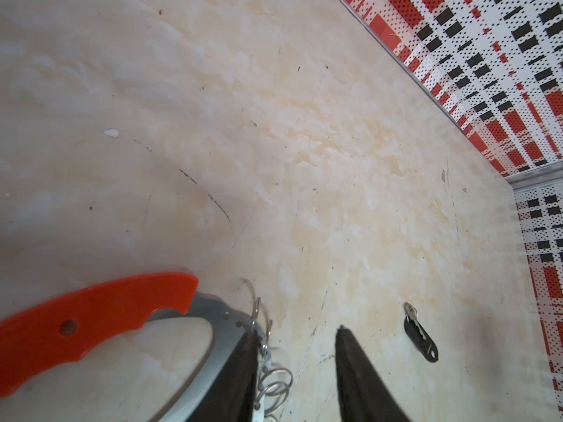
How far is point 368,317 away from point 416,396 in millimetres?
96

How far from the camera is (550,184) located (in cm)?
57.0

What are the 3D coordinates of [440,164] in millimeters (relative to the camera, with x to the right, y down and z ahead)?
(271, -73, 385)

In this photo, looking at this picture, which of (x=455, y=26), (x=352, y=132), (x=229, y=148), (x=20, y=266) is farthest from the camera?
(x=455, y=26)

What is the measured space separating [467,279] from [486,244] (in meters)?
0.119

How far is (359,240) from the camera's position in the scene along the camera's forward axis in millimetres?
241

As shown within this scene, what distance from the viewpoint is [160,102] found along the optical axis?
6.70 inches

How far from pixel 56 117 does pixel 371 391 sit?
0.191 meters

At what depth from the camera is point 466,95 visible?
480 mm

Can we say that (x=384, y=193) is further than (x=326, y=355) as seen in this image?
Yes

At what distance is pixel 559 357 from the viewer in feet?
1.563

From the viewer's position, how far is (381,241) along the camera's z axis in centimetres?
26.0

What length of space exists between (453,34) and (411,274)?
40.8 centimetres

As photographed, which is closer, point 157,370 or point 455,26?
point 157,370

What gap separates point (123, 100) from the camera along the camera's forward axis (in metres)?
0.158

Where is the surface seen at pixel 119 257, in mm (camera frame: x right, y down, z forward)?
(-89, 24, 139)

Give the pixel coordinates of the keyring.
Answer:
[277,386]

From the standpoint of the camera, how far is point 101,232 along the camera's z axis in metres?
0.138
